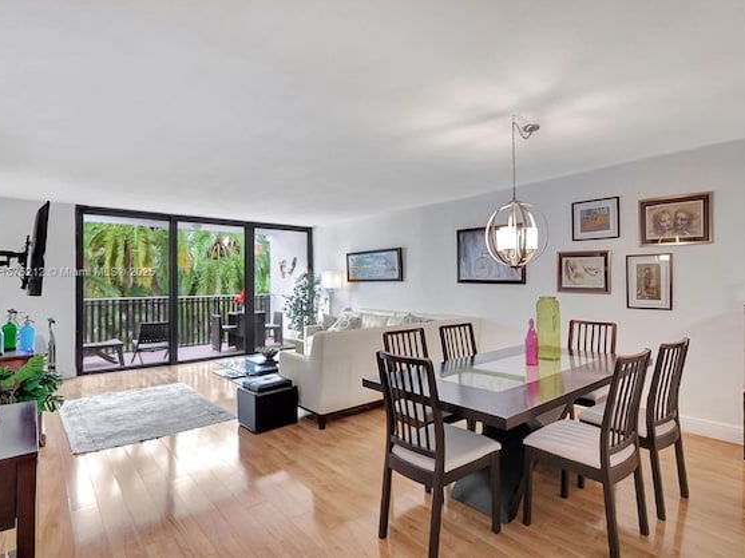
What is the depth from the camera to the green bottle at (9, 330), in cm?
351.6
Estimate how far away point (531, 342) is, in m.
2.930
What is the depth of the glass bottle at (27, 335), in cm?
354.3
